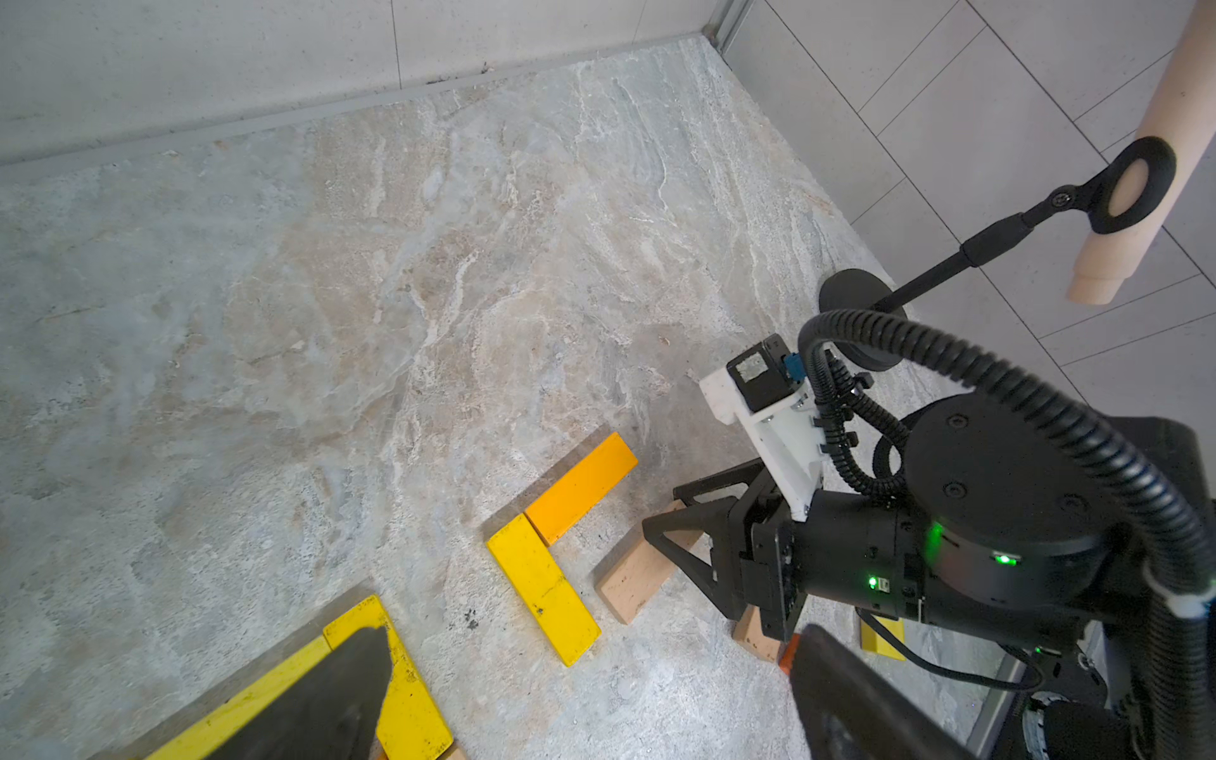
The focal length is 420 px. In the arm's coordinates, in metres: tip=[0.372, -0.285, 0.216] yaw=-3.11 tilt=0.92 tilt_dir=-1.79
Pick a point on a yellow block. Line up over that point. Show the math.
Yellow block: at (551, 597)
Where the gripper would land: (492, 610)
Error right in the picture ≈ 0.035 m
Error up in the picture ≈ 0.007 m
Picture right, in the arm's axes = (cos(yaw), sin(yaw)) = (cos(-3.11), sin(-3.11)) = (-1.000, -0.032)
Picture up, in the arm's axes = (-sin(yaw), cos(yaw)) = (0.032, -1.000)
Move = error right × picture right + error up × picture up = 0.035 × (-1.000, -0.032) + 0.007 × (0.032, -1.000) = (-0.035, -0.008) m
Target = tip + move = (0.372, -0.285) + (-0.035, -0.008) = (0.337, -0.293) m
Distance to move = √((-0.035)² + (-0.008)²) = 0.036 m
Lined up before the move (within 0.02 m)? 0.036 ≥ 0.02, so no
